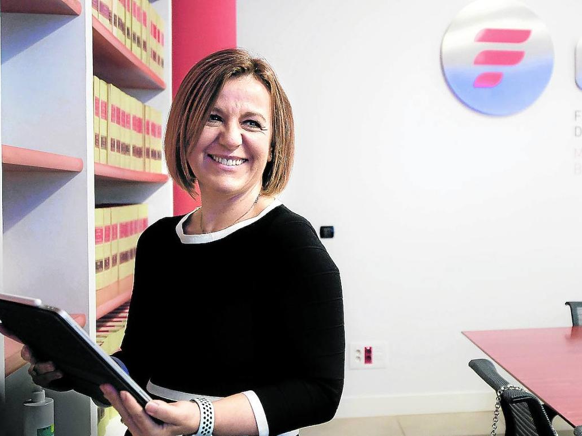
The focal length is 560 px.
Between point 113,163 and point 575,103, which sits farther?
point 575,103

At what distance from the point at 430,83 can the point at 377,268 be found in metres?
1.16

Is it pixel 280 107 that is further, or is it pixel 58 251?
pixel 58 251

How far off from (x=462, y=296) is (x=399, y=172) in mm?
859

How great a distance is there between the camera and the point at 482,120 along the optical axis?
3444mm

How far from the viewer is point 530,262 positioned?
3.50 metres

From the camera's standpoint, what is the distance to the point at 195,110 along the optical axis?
1065 millimetres

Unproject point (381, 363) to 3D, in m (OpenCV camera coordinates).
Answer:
(0.55, 0.89, 3.42)

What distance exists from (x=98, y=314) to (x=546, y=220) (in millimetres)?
2849

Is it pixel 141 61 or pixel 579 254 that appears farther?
pixel 579 254

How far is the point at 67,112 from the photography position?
1457 millimetres

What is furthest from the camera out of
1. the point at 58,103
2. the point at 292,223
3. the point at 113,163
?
the point at 113,163

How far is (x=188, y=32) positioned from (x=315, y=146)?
3.47ft

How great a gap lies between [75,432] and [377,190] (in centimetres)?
234

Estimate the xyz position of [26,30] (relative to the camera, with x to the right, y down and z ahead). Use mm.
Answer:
(-679, -483, 1437)

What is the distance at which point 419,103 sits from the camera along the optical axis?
3.40 meters

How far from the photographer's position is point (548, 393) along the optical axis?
1.68 meters

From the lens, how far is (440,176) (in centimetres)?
344

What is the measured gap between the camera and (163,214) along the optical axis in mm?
2435

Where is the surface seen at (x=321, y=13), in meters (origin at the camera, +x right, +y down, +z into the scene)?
(0.18, -1.21, 3.33)

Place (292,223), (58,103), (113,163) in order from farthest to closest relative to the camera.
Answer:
(113,163), (58,103), (292,223)

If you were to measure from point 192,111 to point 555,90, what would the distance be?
306 cm

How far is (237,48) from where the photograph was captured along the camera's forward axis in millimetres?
1115
